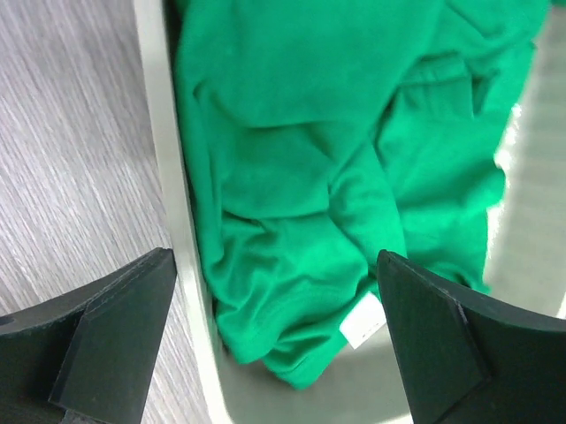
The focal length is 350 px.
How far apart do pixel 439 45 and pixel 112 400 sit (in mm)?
230

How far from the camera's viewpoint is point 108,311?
9.1 centimetres

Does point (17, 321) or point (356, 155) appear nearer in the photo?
point (17, 321)

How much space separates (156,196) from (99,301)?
4.60 inches

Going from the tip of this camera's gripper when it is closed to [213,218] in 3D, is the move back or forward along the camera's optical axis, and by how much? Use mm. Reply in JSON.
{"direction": "forward", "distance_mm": 28}

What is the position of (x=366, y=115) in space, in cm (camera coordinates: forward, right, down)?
(19.5, 4.7, -5.6)

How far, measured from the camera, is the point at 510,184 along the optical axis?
0.873 feet

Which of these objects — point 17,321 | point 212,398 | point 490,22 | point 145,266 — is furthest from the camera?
point 490,22

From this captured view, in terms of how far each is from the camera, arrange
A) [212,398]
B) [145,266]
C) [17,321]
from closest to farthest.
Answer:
[17,321]
[145,266]
[212,398]

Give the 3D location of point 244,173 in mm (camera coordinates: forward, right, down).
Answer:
(190, -21, -22)

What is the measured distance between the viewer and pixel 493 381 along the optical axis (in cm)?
7.0

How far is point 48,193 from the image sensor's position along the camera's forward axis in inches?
7.15

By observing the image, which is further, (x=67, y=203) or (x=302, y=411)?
(x=302, y=411)

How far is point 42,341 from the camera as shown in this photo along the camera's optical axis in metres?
0.07

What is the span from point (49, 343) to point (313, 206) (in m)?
0.14

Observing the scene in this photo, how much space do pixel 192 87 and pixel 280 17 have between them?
0.185ft

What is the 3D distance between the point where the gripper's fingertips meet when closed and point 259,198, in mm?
48

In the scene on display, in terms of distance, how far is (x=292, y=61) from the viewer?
0.18 meters

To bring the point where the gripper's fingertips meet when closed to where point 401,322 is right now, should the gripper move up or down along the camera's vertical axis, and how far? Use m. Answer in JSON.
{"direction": "down", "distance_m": 0.020}

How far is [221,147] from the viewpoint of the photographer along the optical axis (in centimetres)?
18.3

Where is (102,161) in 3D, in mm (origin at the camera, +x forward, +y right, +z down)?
(184, -97, -28)

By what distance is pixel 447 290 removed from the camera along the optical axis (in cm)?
9.5

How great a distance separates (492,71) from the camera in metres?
0.21

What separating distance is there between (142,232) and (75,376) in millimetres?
133

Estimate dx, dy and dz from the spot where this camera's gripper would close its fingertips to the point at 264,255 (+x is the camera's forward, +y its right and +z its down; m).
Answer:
(0.041, -0.007, 0.005)

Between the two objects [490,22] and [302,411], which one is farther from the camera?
[302,411]

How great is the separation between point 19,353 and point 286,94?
0.16 metres
